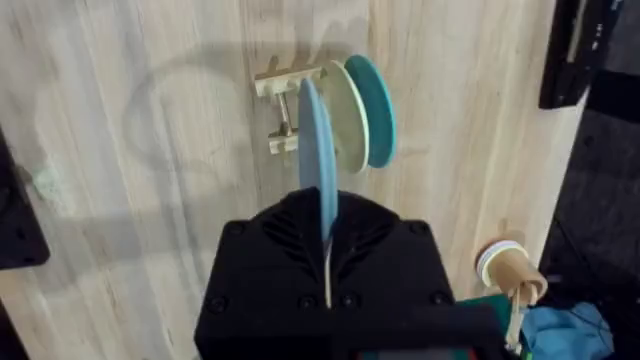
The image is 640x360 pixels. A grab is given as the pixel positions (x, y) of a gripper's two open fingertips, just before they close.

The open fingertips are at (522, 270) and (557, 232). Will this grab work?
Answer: No

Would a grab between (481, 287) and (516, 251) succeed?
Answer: No

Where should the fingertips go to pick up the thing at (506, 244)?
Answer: [[499, 302], [529, 257]]

